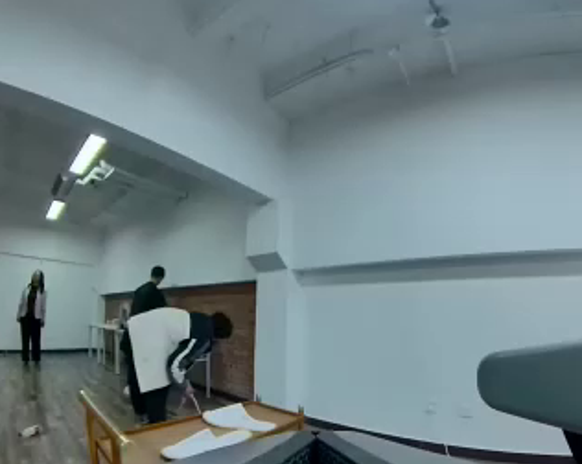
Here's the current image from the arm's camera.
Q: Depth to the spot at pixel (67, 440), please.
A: 144.0 centimetres.
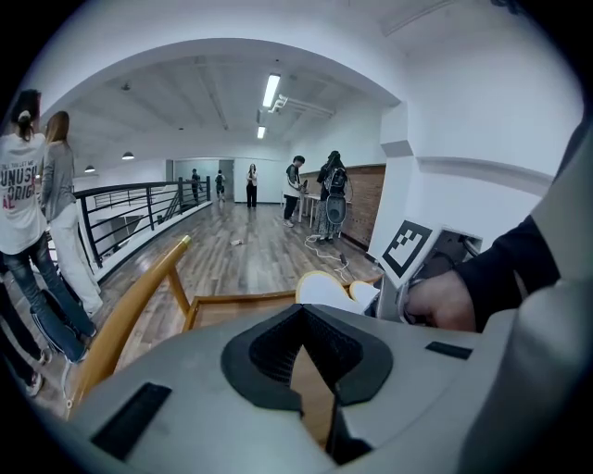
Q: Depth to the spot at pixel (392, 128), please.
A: 122.3 centimetres.
